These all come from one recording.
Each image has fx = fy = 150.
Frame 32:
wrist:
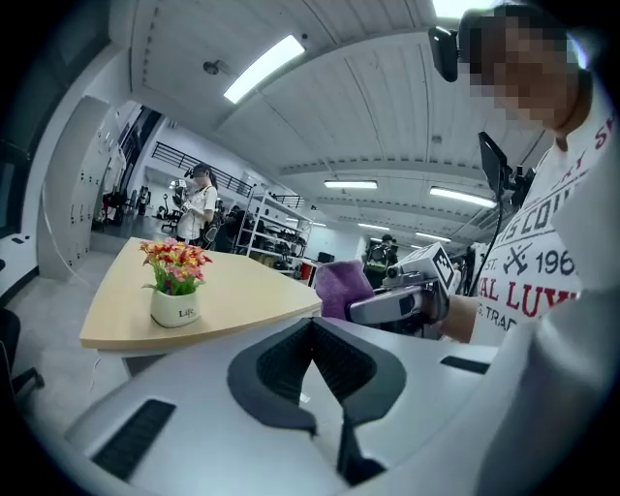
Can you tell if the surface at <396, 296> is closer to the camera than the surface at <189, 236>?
yes
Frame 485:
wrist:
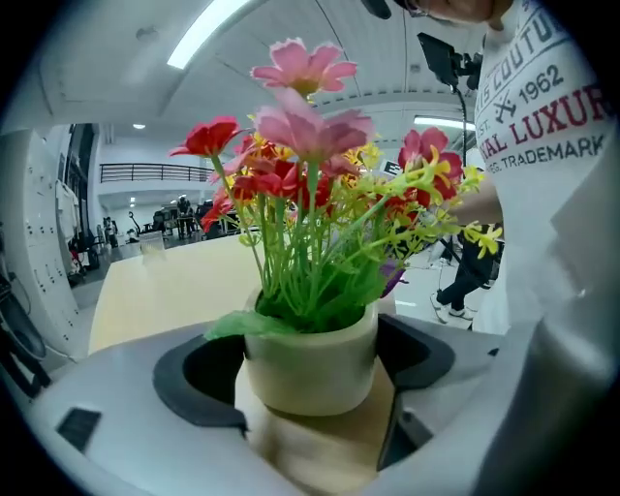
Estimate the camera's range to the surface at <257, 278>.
roughly 36.1 cm
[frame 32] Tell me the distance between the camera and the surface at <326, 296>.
roughly 15.9 cm
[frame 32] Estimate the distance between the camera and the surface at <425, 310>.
roughly 15.4 cm
